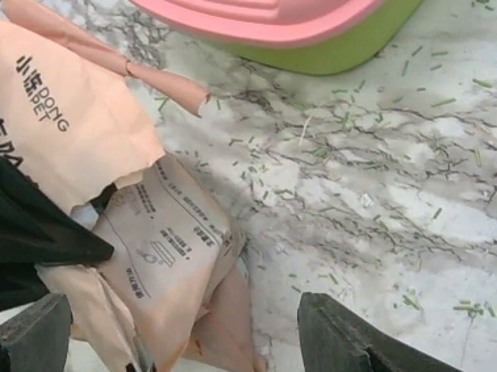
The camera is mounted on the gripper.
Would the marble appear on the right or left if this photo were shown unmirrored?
right
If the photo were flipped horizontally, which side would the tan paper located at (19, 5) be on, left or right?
right
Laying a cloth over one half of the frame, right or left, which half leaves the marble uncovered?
left
